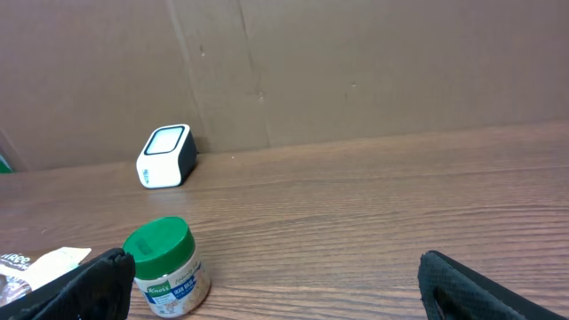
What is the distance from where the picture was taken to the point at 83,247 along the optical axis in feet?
1.434

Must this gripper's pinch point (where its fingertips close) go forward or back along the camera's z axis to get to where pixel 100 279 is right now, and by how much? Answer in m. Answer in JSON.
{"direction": "back", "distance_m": 0.020}

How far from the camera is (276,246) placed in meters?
0.364

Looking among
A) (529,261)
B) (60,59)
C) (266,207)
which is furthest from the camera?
(60,59)

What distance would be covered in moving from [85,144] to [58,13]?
1.035 feet

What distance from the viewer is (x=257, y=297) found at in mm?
302

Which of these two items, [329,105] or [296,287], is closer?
[296,287]

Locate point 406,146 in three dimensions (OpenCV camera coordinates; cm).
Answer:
(23.5, -2.4, 54.3)

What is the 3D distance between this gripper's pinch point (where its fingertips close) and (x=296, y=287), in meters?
0.233

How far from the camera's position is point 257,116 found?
0.628 m

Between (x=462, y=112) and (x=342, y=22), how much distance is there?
286 mm

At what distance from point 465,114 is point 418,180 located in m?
0.220

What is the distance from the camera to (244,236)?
39.5cm

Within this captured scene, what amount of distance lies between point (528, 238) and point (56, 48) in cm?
90.7

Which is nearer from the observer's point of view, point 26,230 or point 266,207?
point 266,207

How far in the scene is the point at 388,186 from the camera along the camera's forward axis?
0.439 m

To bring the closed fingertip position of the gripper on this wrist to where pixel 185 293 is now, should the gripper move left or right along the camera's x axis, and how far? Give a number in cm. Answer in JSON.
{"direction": "left", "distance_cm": 9.6}

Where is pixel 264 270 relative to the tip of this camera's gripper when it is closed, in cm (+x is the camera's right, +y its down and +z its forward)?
(-2.0, 9.5, 23.8)

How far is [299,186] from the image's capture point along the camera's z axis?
48.5cm

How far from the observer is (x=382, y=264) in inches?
12.25

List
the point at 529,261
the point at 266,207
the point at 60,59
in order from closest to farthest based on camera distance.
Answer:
the point at 529,261, the point at 266,207, the point at 60,59

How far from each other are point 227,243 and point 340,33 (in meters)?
0.410

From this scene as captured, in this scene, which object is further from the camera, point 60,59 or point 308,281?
point 60,59

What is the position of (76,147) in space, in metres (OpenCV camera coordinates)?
(-0.554, -0.031, 0.772)

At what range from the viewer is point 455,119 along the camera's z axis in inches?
21.95

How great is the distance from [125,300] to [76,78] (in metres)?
0.765

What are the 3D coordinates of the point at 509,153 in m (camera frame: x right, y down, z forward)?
(0.365, -0.009, 0.458)
